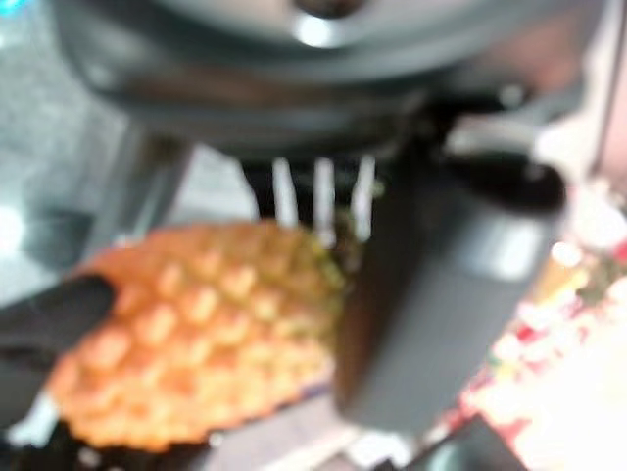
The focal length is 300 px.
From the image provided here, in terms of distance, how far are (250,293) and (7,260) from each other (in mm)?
608

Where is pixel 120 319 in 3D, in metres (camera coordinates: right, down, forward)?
(-0.068, 0.024, 0.098)

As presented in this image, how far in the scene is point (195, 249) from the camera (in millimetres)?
104

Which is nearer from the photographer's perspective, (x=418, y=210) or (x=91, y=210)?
(x=418, y=210)

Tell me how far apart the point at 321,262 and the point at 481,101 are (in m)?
0.076

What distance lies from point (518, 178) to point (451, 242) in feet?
0.075

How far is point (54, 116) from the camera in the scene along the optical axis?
0.385 meters

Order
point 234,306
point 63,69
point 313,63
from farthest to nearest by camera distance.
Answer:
point 63,69 > point 234,306 > point 313,63

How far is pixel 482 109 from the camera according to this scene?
0.234 ft

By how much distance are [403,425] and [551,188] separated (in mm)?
100

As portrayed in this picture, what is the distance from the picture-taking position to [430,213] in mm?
69

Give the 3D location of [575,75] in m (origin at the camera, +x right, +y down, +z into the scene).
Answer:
(0.056, -0.039, 0.067)

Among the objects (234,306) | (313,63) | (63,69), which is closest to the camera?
(313,63)

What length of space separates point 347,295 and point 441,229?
0.181 feet

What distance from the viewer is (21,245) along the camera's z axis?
1.515ft

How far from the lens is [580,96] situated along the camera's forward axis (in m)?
0.074

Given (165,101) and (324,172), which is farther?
(324,172)

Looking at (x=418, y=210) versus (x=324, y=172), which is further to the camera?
(x=324, y=172)

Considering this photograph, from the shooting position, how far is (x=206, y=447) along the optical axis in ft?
0.514

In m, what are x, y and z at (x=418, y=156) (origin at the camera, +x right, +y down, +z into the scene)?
(0.023, -0.023, 0.075)

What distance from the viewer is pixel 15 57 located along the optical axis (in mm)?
328

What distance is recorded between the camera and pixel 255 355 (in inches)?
4.21

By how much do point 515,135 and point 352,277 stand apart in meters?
0.072
